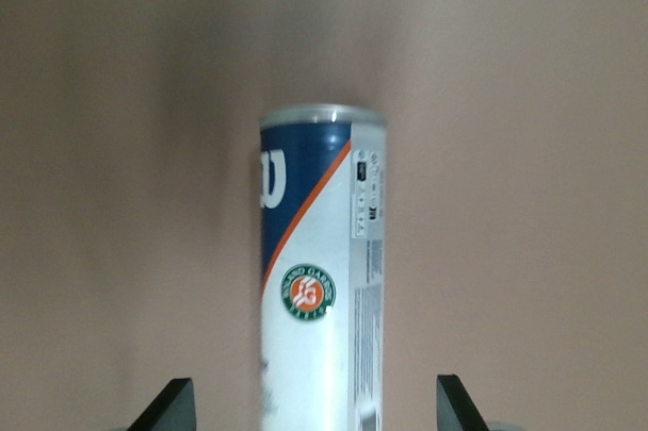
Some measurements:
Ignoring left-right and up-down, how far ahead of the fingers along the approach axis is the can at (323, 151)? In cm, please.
roughly 4.6 cm

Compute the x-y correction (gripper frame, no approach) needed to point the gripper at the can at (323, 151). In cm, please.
0.2 cm to the right / 9.5 cm up

